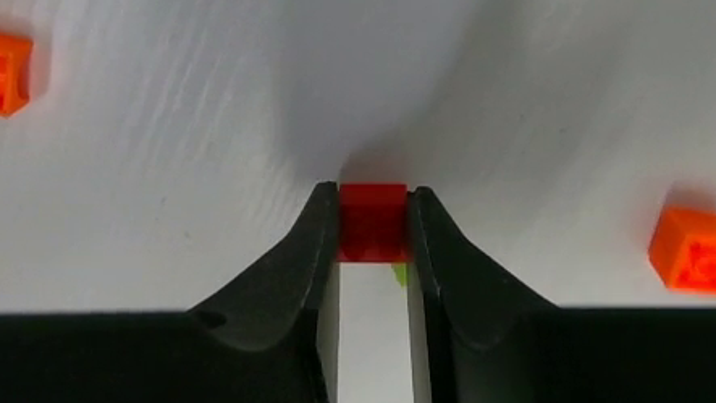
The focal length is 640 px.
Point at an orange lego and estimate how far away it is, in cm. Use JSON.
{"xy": [695, 253], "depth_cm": 14.9}
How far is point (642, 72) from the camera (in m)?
0.145
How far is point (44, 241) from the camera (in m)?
0.161
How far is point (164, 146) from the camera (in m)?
0.152
